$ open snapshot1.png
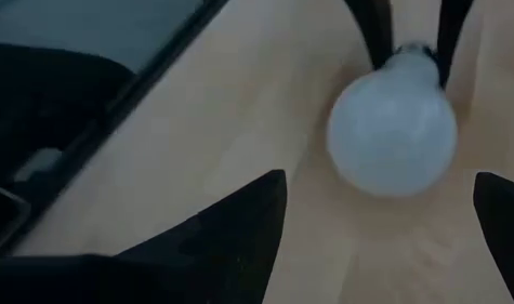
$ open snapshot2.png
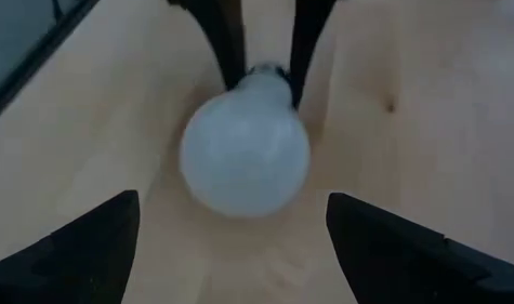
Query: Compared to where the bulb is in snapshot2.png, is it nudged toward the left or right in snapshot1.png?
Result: Right.
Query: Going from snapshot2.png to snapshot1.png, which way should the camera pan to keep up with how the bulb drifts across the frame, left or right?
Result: Right.
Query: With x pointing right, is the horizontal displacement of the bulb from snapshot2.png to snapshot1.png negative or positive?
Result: Positive.
